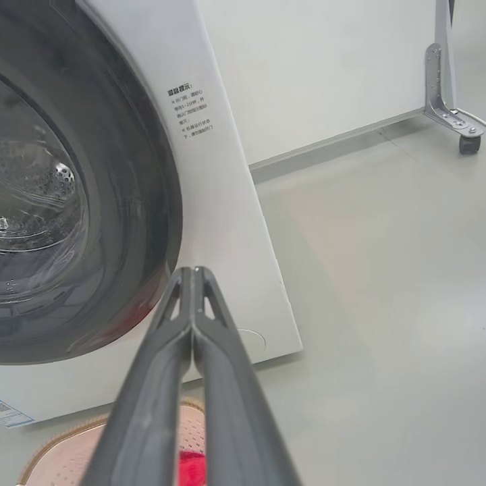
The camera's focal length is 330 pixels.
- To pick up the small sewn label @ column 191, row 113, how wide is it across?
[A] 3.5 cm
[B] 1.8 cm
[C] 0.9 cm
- [A]
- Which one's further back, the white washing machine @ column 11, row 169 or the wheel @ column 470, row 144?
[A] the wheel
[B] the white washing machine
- [A]
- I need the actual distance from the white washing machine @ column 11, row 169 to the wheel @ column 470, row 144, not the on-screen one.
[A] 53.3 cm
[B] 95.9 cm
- [B]
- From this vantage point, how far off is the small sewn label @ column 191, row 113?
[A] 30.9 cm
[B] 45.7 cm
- [A]
